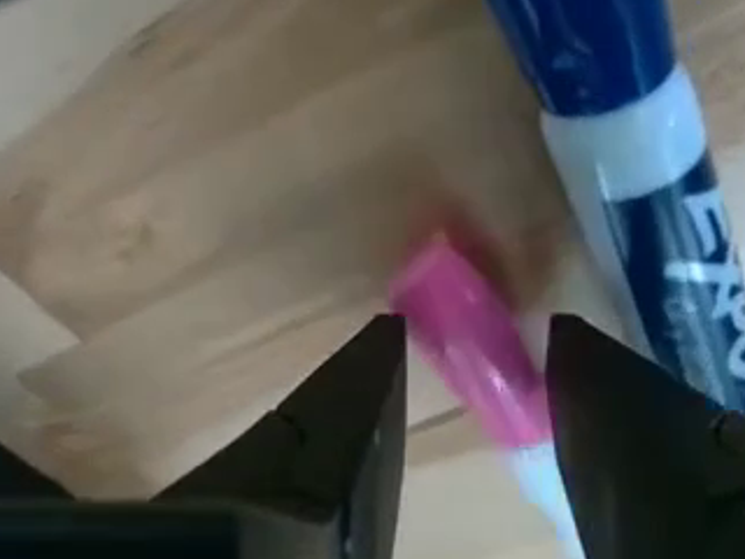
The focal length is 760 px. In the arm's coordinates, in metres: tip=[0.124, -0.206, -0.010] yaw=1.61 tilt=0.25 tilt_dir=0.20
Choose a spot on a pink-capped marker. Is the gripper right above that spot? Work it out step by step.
Pink-capped marker: at (464, 343)
Going straight down, the gripper lands at: (482, 353)
Offset right in the image ≈ -0.003 m
Offset up in the image ≈ 0.004 m
Image right, in the arm's axes = (cos(yaw), sin(yaw)) = (cos(1.61), sin(1.61)) = (-0.039, 0.999)
Image up, in the arm's axes = (-sin(yaw), cos(yaw)) = (-0.999, -0.039)
Move = offset right × image right + offset up × image up = -0.003 × (-0.039, 0.999) + 0.004 × (-0.999, -0.039) = (-0.004, -0.003) m
New position = tip + move = (0.124, -0.206) + (-0.004, -0.003) = (0.120, -0.209) m
Length of the move = √((-0.004)² + (-0.003)²) = 0.005 m
Lined up (within 0.02 m)? 0.005 < 0.02, so yes
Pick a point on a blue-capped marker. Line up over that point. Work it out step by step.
Blue-capped marker: at (618, 145)
Going straight down, the gripper lands at: (482, 353)
Offset right in the image ≈ 0.011 m
Offset up in the image ≈ 0.041 m
Image right, in the arm's axes = (cos(yaw), sin(yaw)) = (cos(1.61), sin(1.61)) = (-0.039, 0.999)
Image up, in the arm's axes = (-sin(yaw), cos(yaw)) = (-0.999, -0.039)
Move = offset right × image right + offset up × image up = 0.011 × (-0.039, 0.999) + 0.041 × (-0.999, -0.039) = (-0.041, 0.009) m
New position = tip + move = (0.124, -0.206) + (-0.041, 0.009) = (0.083, -0.197) m
Length of the move = √((-0.041)² + 0.009²) = 0.042 m
Lined up before the move (within 0.02 m)? 0.042 ≥ 0.02, so no
